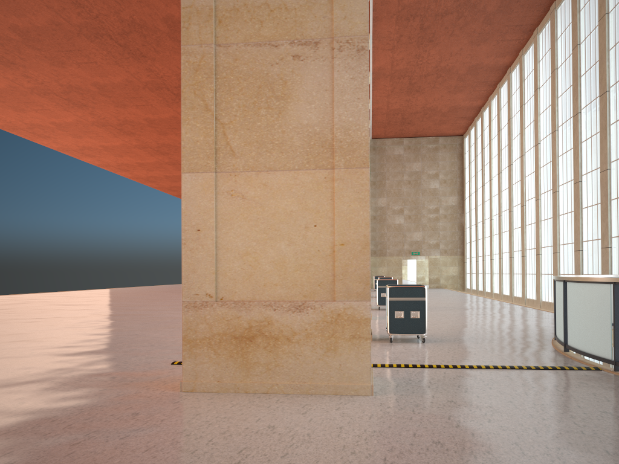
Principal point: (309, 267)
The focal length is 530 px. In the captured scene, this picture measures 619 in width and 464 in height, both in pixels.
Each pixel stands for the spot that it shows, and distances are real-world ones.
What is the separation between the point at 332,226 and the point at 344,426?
315 cm

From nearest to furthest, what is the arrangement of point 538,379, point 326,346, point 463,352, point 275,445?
point 275,445 < point 326,346 < point 538,379 < point 463,352

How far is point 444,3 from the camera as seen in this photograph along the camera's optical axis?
3082 cm

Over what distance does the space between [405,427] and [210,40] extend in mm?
6596

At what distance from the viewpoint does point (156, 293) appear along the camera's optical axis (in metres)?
51.6

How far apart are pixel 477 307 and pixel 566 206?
7766 millimetres

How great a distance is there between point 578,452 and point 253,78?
22.5 feet

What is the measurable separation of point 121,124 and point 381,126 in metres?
27.1

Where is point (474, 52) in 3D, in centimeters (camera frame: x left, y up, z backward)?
(-1166, 1511, -3773)

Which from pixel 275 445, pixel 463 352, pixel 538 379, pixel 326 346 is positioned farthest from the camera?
pixel 463 352

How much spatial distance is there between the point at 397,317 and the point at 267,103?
7.64m

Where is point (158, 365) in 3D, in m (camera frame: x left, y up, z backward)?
(3.14, -2.04, -11.10)

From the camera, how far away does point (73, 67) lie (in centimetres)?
3991

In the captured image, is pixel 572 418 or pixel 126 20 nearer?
pixel 572 418

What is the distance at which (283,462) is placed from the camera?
5358 mm

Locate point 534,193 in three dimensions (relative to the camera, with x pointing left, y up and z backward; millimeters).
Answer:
(-14725, 4817, -35075)

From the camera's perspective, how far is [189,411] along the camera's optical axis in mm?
7348

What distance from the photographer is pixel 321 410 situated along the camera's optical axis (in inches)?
290

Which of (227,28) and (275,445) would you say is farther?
(227,28)

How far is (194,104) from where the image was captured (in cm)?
862

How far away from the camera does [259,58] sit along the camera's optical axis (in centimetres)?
854

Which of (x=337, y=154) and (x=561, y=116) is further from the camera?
(x=561, y=116)

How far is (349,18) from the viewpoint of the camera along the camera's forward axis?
27.4ft
